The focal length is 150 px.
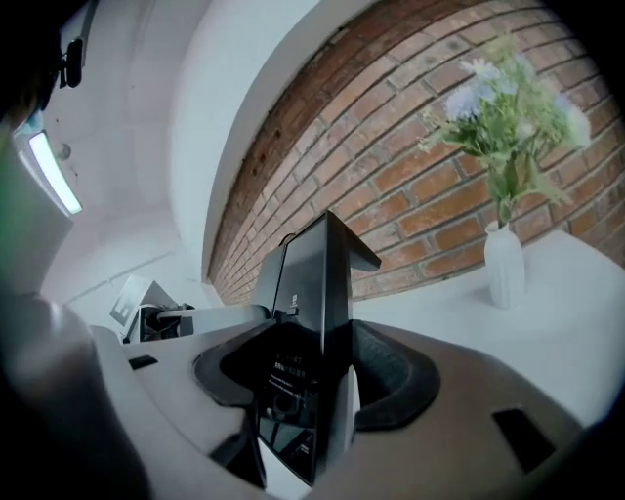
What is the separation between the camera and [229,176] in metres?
0.568

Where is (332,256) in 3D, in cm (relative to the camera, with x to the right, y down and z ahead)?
(1.3, 0.6, 10.1)

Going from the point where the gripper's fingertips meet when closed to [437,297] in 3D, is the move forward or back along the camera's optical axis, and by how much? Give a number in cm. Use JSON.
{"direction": "forward", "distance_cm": 15.9}

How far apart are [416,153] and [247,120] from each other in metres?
0.494

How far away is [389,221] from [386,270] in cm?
13.7

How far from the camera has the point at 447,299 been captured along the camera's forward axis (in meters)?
0.239

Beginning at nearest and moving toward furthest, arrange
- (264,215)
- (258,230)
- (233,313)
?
(233,313) → (264,215) → (258,230)

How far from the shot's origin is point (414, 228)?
0.302 metres

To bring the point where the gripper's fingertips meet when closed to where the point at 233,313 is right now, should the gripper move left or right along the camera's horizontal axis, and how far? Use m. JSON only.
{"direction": "left", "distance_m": 0.058}

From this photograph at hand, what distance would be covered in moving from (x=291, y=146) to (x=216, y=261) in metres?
1.475

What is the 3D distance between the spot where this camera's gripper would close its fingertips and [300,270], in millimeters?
36

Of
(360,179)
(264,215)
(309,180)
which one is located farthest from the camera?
(264,215)

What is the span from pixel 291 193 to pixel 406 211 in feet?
1.188

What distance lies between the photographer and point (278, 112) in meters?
0.394

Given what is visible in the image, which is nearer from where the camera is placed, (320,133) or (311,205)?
(320,133)

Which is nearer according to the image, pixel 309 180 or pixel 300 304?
pixel 300 304

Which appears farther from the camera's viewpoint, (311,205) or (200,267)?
(200,267)

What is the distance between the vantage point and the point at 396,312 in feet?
1.024

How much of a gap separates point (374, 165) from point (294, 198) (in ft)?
0.918

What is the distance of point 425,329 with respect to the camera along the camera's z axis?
219 mm

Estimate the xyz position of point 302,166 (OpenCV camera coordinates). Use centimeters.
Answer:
(-3.7, -25.6, 42.6)

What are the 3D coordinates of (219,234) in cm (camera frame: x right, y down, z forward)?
(-76.9, -11.0, 107.6)

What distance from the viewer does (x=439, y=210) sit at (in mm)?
256

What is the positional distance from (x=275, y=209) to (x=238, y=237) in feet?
1.464

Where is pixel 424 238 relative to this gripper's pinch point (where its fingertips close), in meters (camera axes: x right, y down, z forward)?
(0.262, -0.075, 0.188)

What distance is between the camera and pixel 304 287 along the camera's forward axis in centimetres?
10.2

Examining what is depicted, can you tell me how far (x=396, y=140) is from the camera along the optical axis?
256 mm
